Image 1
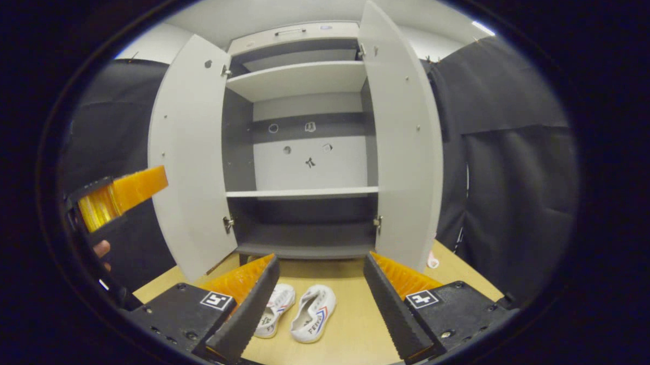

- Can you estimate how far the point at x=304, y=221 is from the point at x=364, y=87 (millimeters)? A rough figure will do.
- 670mm.
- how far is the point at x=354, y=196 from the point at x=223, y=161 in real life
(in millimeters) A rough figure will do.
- 524mm.
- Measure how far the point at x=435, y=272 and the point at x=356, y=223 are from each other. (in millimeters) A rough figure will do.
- 400mm.
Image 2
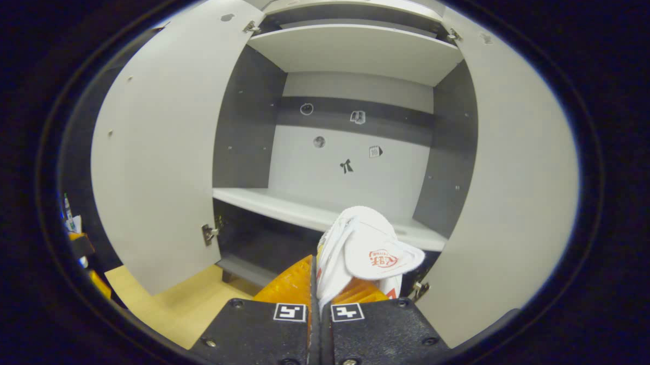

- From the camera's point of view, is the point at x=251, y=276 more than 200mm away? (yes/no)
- Yes.
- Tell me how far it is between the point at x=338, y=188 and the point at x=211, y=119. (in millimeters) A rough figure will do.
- 411mm.
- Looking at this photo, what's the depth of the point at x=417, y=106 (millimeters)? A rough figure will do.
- 423mm.
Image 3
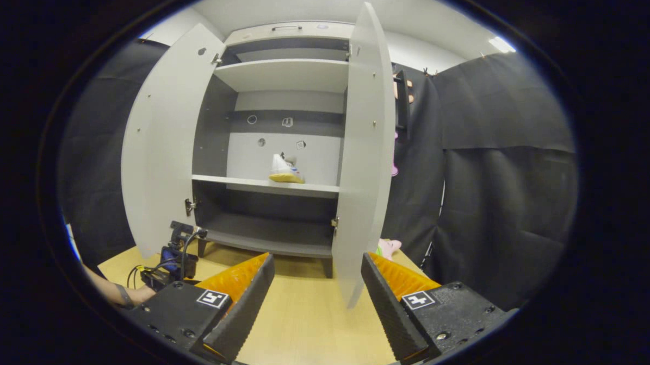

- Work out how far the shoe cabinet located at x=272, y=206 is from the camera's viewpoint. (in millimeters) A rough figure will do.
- 707mm.
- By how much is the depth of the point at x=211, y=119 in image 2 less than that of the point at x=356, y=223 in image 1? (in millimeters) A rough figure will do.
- 398mm.
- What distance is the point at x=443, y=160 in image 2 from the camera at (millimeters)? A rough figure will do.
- 337mm.
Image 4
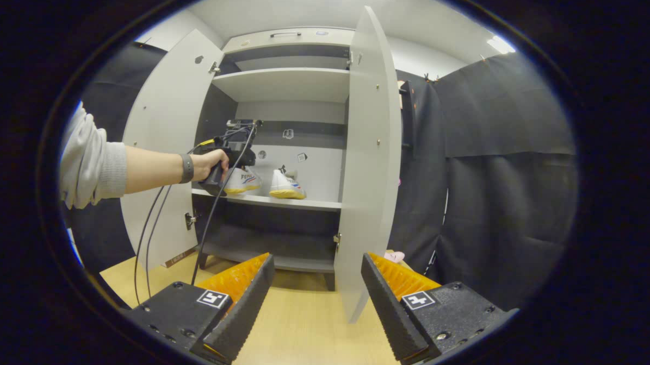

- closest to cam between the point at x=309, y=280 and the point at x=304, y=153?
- The point at x=309, y=280.
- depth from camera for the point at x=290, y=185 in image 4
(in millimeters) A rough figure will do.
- 469mm.
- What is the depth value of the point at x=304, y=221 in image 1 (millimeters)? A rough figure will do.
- 730mm.
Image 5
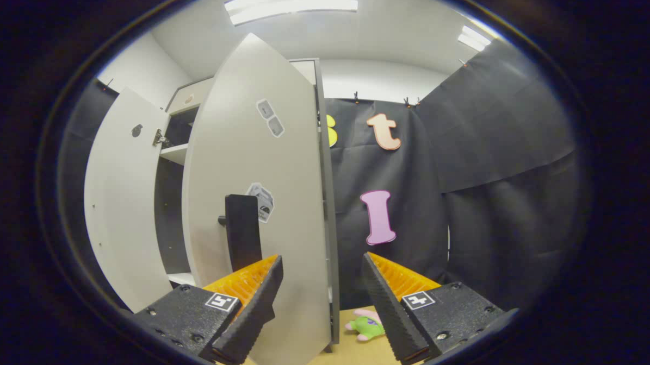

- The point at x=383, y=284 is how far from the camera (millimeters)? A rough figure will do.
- 91mm.
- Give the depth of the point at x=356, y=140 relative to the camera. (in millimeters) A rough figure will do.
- 950mm.
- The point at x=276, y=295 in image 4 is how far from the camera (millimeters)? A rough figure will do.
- 395mm.
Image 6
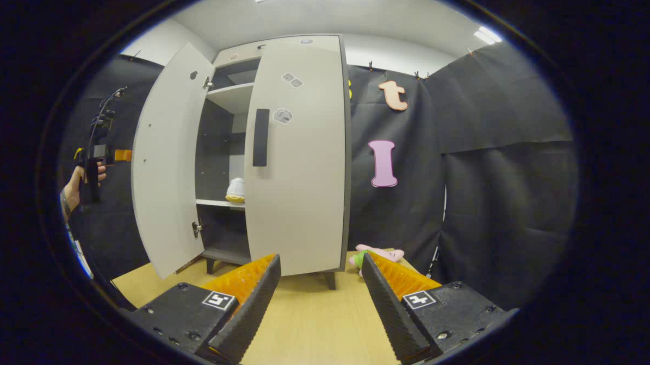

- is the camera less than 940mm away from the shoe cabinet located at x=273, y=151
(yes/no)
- Yes.
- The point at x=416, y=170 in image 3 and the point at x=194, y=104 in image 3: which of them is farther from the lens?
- The point at x=416, y=170 in image 3.
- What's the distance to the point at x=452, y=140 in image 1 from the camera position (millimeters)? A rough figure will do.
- 886mm.
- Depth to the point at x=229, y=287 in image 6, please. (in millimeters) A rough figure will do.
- 80mm.
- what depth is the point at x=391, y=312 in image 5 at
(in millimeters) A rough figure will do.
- 66mm.
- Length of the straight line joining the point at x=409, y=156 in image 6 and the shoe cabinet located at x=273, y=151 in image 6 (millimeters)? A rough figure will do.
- 883mm.
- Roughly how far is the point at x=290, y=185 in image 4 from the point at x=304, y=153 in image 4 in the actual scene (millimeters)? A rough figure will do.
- 274mm.
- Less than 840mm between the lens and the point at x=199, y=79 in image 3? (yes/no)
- Yes.
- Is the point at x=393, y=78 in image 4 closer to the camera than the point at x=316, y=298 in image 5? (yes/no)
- Yes.
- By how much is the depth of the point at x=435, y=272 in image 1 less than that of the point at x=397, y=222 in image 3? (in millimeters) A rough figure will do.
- 581mm.
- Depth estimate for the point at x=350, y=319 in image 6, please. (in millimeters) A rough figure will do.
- 324mm.
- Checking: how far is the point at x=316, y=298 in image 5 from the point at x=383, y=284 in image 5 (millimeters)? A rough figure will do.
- 260mm.
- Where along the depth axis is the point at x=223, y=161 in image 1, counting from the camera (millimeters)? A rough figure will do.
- 493mm.
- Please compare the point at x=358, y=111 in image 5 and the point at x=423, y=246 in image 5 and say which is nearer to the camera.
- The point at x=423, y=246 in image 5.
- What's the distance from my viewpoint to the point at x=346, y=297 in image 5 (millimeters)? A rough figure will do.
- 736mm.
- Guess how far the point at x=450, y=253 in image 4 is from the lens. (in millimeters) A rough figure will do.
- 832mm.
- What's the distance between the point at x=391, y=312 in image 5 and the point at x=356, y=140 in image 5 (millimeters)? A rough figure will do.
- 963mm.
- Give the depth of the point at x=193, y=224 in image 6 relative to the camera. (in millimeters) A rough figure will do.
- 443mm.
